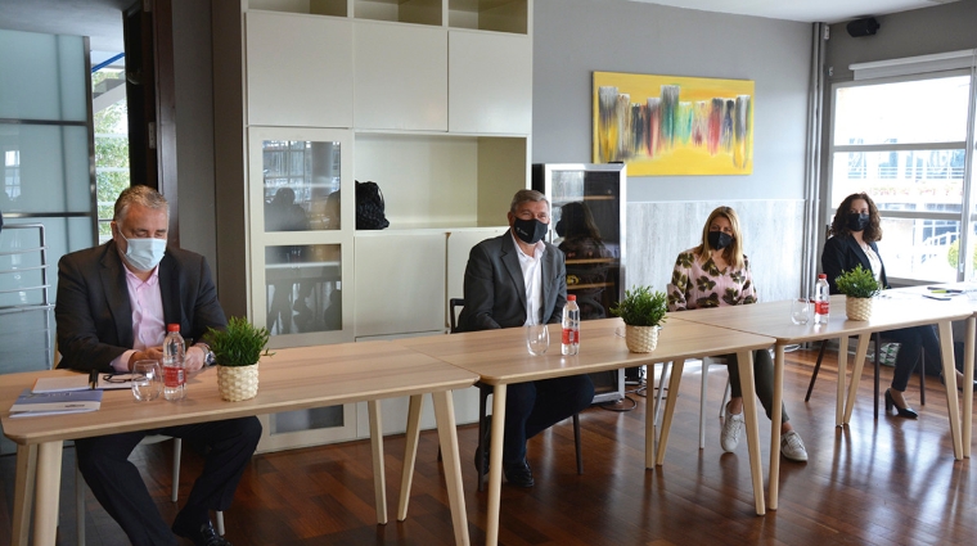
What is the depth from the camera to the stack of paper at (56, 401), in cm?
232.2
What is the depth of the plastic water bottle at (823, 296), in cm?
381.2
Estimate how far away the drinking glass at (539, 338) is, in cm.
309.8
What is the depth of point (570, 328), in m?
3.131
